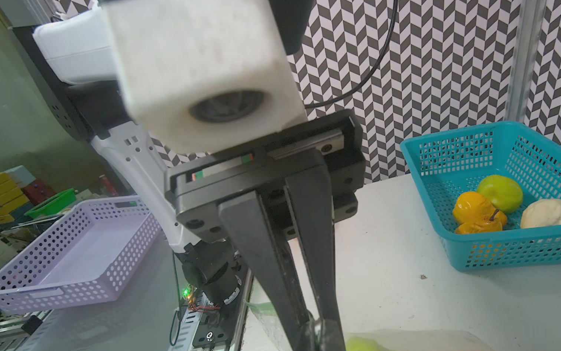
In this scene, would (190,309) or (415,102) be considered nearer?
(190,309)

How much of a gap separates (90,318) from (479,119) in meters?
1.00

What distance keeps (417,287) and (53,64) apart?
55.8 cm

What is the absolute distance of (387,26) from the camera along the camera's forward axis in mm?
527

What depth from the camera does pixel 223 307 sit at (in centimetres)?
46.0

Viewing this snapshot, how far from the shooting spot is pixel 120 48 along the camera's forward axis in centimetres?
4.7

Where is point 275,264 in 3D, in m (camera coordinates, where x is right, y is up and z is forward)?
(-0.002, -0.037, 0.110)

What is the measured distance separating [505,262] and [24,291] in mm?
926

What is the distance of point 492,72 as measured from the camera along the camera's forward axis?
0.56 metres

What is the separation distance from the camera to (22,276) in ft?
2.15

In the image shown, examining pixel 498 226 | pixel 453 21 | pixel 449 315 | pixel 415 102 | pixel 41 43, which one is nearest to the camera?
pixel 41 43

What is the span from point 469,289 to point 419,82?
1.419 feet

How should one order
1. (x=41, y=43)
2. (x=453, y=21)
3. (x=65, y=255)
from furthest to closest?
1. (x=65, y=255)
2. (x=453, y=21)
3. (x=41, y=43)

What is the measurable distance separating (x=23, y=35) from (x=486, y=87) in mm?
814

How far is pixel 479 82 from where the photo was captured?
57.1 centimetres

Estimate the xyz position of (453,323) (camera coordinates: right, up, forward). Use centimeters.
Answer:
(25.1, -19.9, 33.6)

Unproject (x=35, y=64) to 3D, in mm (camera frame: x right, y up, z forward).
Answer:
(-249, 105, 278)

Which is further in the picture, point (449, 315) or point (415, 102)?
point (415, 102)

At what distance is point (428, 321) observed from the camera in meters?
0.35

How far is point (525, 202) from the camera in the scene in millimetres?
476

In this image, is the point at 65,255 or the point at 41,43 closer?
the point at 41,43

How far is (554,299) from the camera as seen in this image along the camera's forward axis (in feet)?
1.06

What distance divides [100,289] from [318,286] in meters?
0.61
